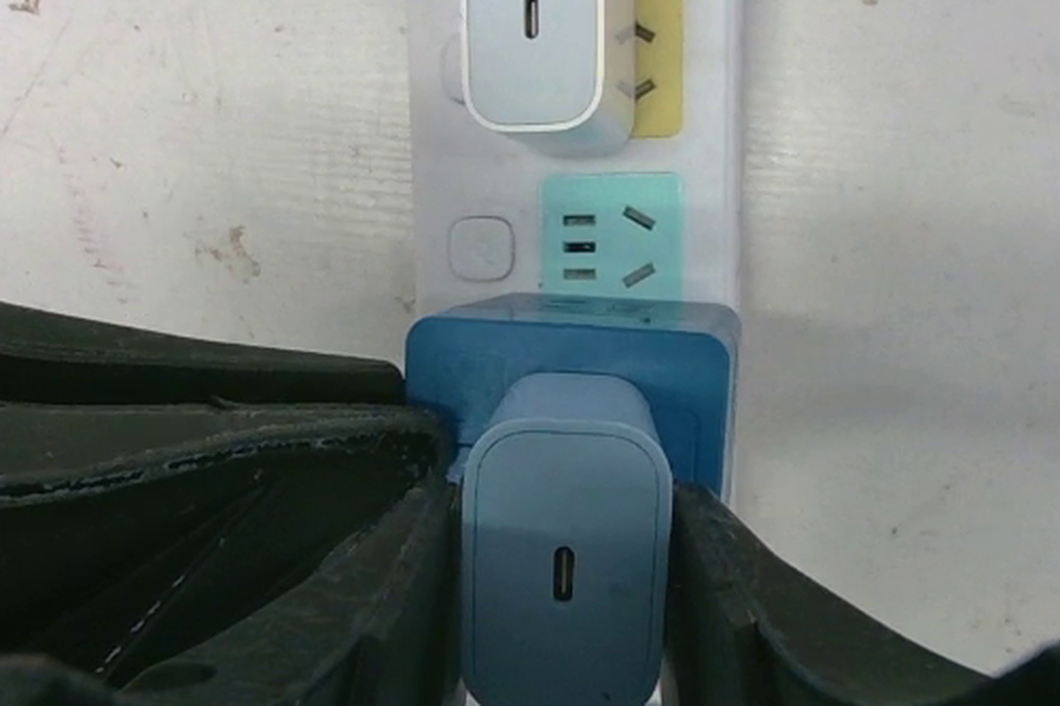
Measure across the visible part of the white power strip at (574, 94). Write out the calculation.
Real size ≈ 8.1 cm
Edge pixels: (412, 94), (738, 94)
Apparent size = 738 - 412 = 326 px
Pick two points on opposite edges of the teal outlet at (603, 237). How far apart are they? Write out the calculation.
Real size ≈ 3.4 cm
Edge pixels: (541, 237), (681, 237)
Apparent size = 681 - 541 = 140 px
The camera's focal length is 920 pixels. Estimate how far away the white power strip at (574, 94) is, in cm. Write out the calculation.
Distance from the camera = focal length · real size / apparent size = 920 · 8.1 / 326 = 22.9 cm
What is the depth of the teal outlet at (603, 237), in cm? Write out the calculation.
Distance from the camera = focal length · real size / apparent size = 920 · 3.4 / 140 = 22.3 cm
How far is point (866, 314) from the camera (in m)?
0.236
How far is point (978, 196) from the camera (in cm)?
22.6
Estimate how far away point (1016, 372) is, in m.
0.231
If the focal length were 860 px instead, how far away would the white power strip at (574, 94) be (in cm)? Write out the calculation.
Distance from the camera = focal length · real size / apparent size = 860 · 8.1 / 326 = 21.4 cm
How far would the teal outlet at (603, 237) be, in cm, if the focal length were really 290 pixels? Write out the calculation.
Distance from the camera = focal length · real size / apparent size = 290 · 3.4 / 140 = 7.0 cm
